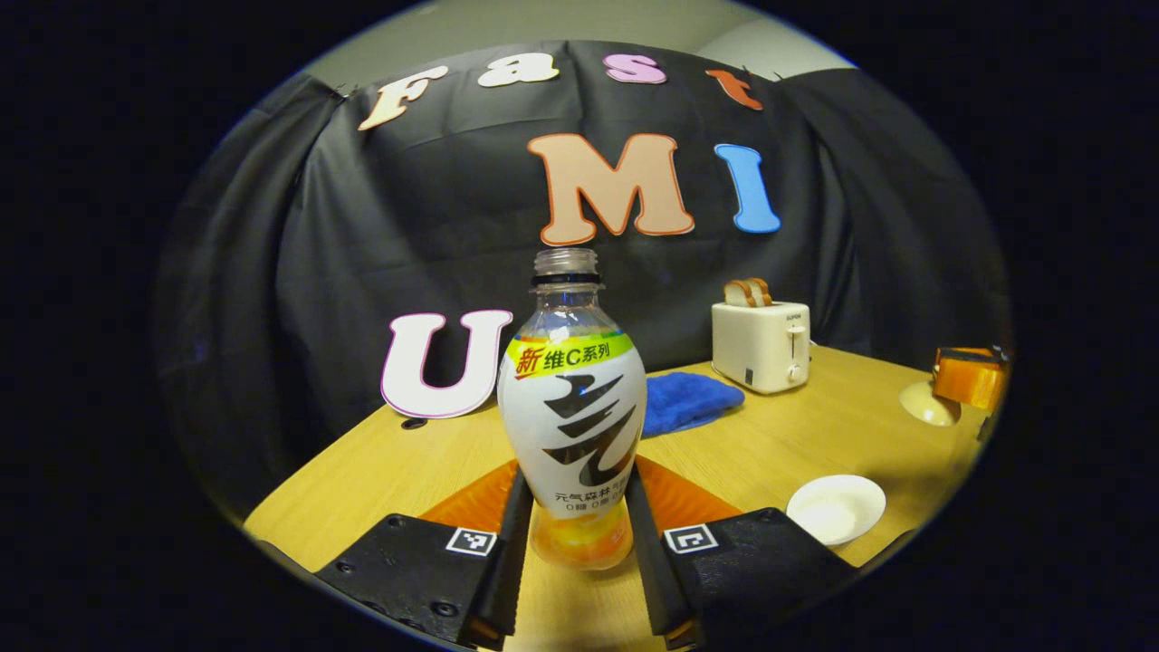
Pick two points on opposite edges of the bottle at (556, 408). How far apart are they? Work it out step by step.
True span ≈ 5.2 cm
Edges: (499, 408), (645, 408)
Span in the image = 645 - 499 = 146 px
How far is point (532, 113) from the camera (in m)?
0.618
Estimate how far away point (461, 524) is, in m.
0.074
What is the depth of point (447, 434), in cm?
43.6
